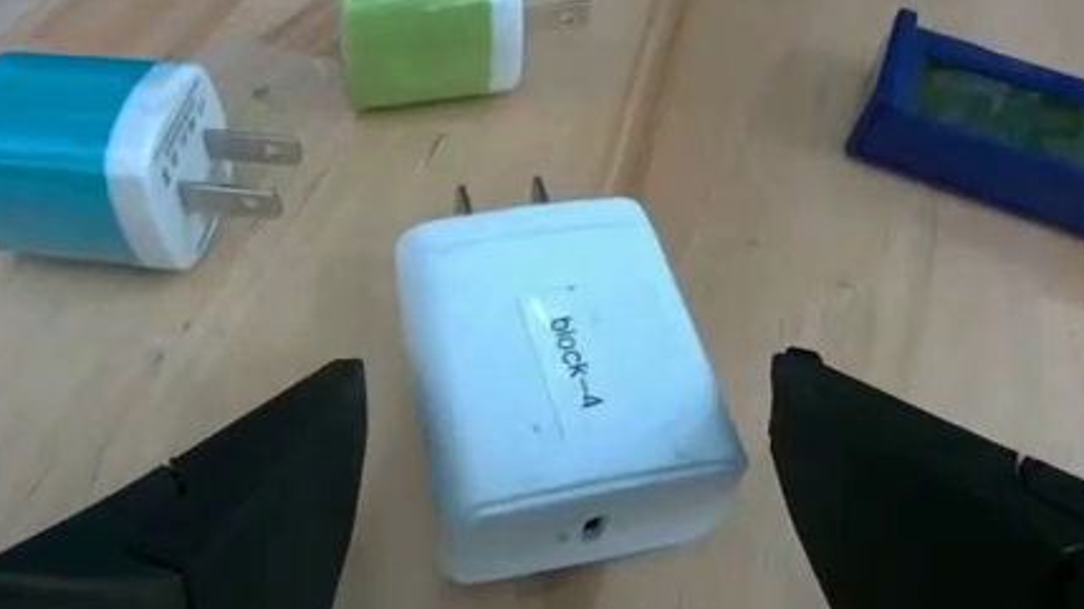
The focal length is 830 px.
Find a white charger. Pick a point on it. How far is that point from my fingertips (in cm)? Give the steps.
Where the fingertips would meet: pixel (589, 403), depth ≈ 10.9 cm
White charger: pixel (590, 461), depth ≈ 9.5 cm
Ahead = object depth - fingertip depth = 9.5 - 10.9 = -1.4 cm
Right of the fingertips ≈ -0.1 cm
Down from the fingertips ≈ 0.4 cm
Total distance = √(ahead² + right² + down²) = √((-1.4)² + (-0.1)² + 0.4²) = 1.5 cm
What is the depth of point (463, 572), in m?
0.105
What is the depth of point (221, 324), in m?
0.138
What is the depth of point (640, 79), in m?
0.182
